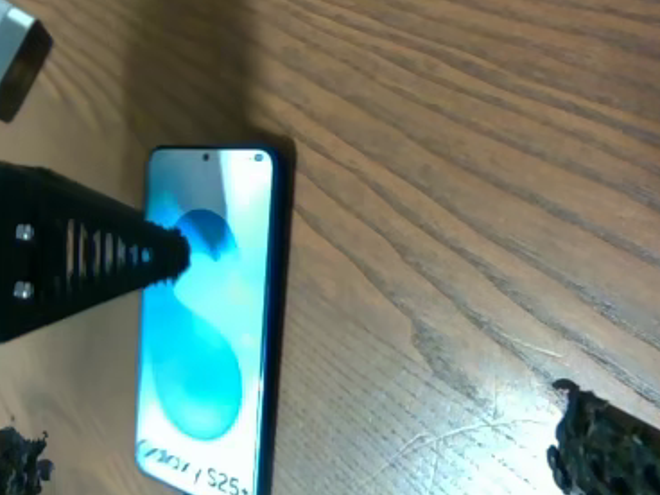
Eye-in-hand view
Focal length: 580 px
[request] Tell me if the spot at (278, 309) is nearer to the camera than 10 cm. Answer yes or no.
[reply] No
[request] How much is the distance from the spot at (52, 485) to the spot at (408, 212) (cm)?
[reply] ~33.6 cm
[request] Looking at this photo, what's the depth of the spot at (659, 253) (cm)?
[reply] ~15.3 cm
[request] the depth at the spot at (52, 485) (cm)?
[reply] ~38.4 cm
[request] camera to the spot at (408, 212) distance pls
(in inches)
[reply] ~7.9 in
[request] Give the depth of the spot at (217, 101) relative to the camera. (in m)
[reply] ~0.267 m
